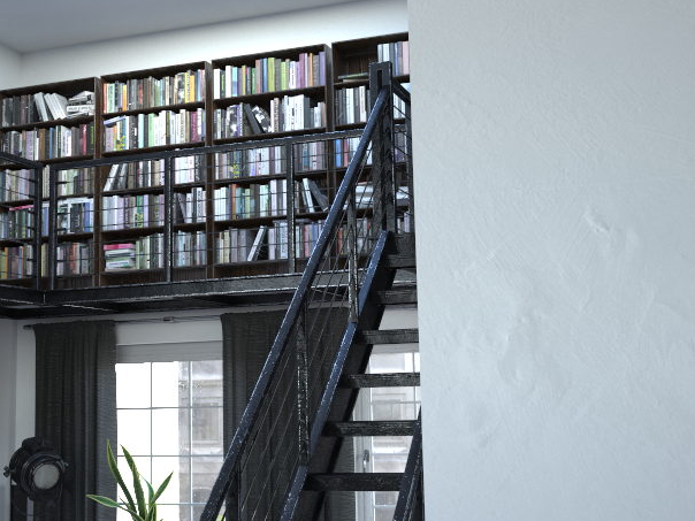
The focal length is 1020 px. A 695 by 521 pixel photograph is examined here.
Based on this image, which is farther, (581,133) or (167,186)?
(167,186)

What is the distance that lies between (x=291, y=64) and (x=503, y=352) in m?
5.34

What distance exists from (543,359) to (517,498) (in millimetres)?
254

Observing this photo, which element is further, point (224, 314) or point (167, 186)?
point (224, 314)

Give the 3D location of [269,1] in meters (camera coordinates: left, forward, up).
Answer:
(0.54, 7.11, 1.80)

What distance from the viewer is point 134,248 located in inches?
286

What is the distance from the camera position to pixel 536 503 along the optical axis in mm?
1818

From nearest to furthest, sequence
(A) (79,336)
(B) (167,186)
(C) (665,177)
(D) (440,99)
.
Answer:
(C) (665,177) → (D) (440,99) → (B) (167,186) → (A) (79,336)

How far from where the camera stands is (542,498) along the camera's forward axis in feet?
5.96

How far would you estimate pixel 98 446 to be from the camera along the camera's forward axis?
736cm

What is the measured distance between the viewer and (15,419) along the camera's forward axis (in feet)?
25.3

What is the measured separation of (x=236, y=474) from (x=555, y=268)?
149 centimetres

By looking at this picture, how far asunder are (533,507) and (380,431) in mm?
1871

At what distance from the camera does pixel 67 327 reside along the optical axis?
24.7 feet

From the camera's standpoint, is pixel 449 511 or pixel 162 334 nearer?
pixel 449 511

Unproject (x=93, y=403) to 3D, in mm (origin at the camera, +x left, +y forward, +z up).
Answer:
(1819, 7358, -1024)

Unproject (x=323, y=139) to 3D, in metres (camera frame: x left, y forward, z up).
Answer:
(0.14, 6.08, 0.72)

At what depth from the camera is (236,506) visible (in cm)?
300

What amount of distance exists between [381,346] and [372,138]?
8.04 feet

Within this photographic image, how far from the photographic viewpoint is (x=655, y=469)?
5.76ft

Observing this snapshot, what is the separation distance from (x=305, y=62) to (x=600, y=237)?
5.31 meters

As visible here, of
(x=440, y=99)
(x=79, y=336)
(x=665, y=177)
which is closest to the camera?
(x=665, y=177)

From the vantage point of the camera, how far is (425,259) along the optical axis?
1939 millimetres
